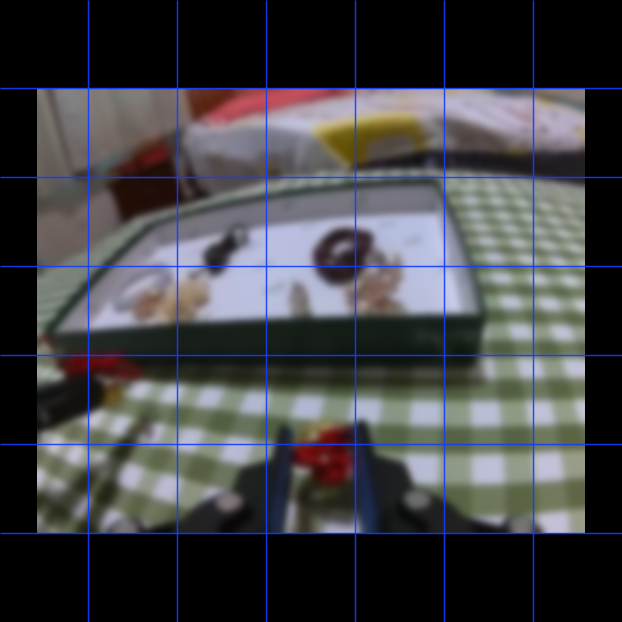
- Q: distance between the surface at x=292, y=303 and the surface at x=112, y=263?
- 225 mm.
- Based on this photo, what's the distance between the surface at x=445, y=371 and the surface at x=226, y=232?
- 292 mm.
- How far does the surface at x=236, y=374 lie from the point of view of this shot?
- 192 mm.
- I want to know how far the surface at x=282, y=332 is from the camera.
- 170 mm.
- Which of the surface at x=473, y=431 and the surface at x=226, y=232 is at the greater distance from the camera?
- The surface at x=226, y=232.
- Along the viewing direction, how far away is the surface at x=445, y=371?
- 163 mm.
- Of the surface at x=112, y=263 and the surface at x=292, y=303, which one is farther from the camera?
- The surface at x=112, y=263.
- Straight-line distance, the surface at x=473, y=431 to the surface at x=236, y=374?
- 131 mm.
